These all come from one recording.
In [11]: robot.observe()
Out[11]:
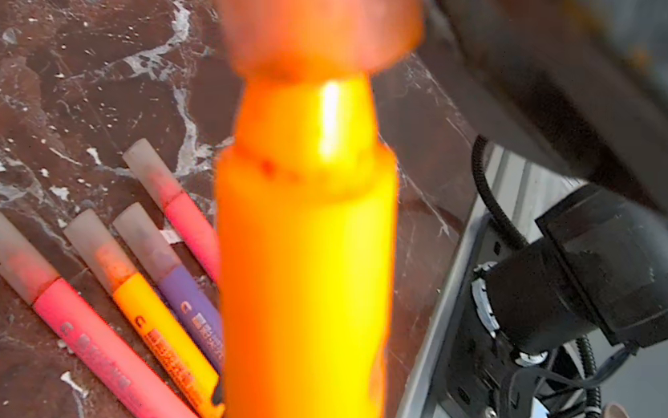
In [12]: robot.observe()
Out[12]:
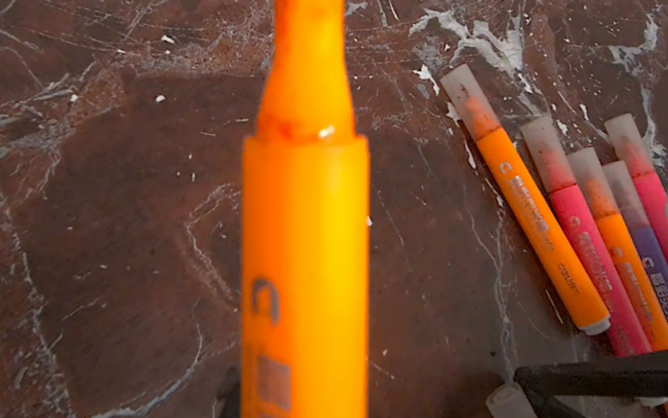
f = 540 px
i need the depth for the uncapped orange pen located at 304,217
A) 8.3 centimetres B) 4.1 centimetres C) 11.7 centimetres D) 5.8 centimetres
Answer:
D
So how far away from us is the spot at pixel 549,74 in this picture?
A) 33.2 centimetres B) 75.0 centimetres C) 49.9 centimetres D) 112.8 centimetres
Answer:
A
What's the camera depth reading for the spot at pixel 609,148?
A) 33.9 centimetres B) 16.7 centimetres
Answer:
A
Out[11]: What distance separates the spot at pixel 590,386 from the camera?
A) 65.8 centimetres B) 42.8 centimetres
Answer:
B
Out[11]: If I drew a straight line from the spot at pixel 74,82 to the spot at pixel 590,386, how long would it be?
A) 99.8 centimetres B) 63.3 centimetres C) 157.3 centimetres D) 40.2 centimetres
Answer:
D
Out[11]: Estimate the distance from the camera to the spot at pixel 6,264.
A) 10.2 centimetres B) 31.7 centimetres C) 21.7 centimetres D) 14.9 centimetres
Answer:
C
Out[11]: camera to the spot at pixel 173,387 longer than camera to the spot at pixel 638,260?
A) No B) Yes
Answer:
A
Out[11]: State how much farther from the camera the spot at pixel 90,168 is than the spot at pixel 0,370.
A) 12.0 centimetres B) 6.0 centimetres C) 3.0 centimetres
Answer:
B
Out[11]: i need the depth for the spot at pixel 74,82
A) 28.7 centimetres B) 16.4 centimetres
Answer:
A
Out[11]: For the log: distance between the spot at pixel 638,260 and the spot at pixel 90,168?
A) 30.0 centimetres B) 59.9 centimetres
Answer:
A
